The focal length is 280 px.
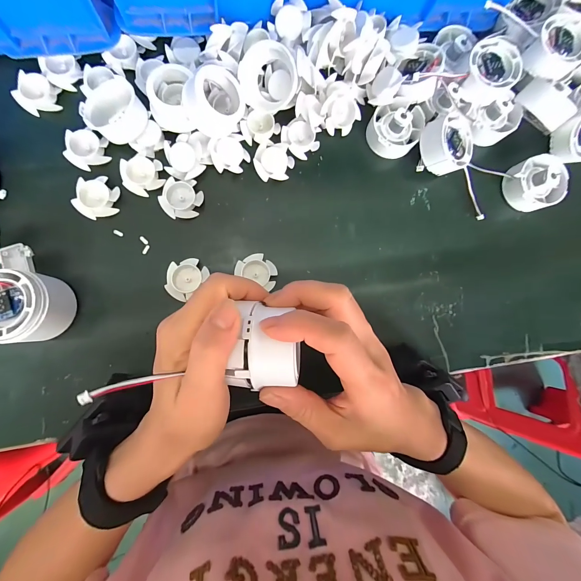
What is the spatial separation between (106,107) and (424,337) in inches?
15.33

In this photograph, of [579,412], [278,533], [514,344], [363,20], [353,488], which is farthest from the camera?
[579,412]

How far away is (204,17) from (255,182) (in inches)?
6.30

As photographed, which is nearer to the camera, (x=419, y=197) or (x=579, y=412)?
(x=419, y=197)

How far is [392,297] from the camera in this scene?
30.1cm

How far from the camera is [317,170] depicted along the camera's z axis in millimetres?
301

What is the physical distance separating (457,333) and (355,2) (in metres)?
0.353

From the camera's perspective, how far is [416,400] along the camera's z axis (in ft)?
0.706

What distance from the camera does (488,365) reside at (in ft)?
1.014

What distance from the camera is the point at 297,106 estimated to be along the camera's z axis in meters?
0.278

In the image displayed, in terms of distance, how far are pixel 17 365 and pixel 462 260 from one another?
17.69 inches

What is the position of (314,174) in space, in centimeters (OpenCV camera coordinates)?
(2.4, -12.5, 30.1)

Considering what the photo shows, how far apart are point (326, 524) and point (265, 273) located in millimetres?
209

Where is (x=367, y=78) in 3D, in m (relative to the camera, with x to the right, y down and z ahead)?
(0.078, -0.218, 0.288)

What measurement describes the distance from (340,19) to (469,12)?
0.538ft

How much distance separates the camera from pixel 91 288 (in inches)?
10.46

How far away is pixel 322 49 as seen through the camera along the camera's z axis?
0.891 feet

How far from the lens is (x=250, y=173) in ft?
0.965

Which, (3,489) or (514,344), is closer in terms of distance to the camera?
(514,344)

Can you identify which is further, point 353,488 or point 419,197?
point 419,197

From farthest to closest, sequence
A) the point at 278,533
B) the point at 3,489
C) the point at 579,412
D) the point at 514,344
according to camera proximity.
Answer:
the point at 579,412 > the point at 3,489 > the point at 514,344 > the point at 278,533

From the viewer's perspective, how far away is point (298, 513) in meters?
0.224

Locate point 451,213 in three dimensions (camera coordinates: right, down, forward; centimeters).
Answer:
(17.7, -8.5, 31.8)
